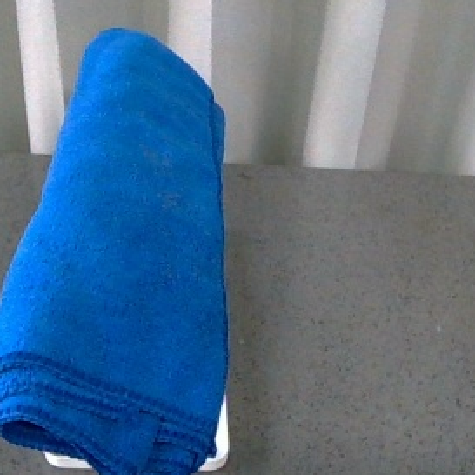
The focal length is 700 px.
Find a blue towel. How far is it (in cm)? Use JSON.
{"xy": [103, 364], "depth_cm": 27.5}
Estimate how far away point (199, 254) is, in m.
0.344
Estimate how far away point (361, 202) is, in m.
0.669
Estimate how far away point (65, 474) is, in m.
0.394
